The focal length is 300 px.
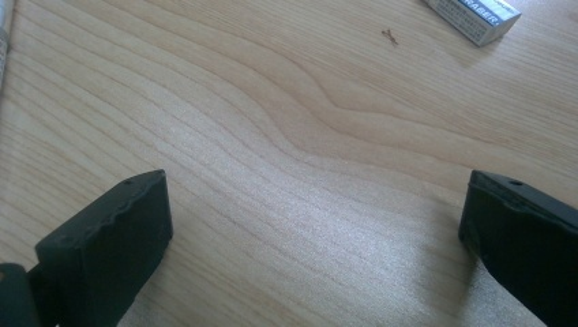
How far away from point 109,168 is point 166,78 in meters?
0.045

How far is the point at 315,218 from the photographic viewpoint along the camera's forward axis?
10.0 centimetres

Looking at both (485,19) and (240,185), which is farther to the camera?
(485,19)

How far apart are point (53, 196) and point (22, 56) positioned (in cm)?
7.7

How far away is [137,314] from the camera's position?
0.087 meters

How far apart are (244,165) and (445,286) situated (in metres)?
0.076

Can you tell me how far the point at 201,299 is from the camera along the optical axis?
89 millimetres

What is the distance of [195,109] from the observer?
11.9 centimetres

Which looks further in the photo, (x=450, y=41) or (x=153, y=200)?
(x=450, y=41)

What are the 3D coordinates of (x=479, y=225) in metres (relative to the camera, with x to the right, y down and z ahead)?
(0.050, 0.016, 0.077)

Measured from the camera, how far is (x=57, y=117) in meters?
0.118

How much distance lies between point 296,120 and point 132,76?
74mm

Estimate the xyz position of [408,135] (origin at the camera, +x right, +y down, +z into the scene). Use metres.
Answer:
(0.046, -0.011, 0.114)

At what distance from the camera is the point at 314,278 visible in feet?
0.300

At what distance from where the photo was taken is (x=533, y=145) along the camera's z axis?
0.368 feet

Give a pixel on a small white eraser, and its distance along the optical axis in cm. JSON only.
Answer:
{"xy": [470, 17], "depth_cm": 13.0}

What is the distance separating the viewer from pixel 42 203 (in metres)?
0.102

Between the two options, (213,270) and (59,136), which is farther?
(59,136)
